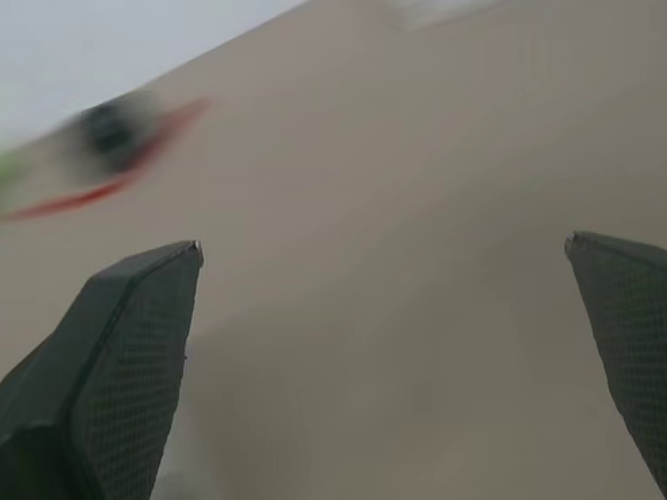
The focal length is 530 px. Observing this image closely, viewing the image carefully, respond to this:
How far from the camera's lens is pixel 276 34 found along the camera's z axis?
505mm

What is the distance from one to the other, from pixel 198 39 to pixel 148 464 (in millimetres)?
432

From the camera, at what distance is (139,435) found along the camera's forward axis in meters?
0.073

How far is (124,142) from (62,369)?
39.8 centimetres

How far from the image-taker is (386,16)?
48.6 centimetres

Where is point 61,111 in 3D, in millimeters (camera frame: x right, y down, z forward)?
(-213, -109, 412)

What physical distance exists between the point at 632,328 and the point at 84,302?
0.080m

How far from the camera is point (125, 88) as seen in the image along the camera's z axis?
42.8 centimetres

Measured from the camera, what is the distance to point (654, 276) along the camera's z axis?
0.075 metres

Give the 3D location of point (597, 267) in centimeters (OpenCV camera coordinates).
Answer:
(4.7, 0.3, 9.3)

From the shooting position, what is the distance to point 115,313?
0.066 meters

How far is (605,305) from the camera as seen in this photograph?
91 mm

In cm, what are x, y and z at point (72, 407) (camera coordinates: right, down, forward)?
(-2.8, 1.7, 5.8)

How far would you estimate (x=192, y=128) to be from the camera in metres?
0.417

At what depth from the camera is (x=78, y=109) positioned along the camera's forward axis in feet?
1.368
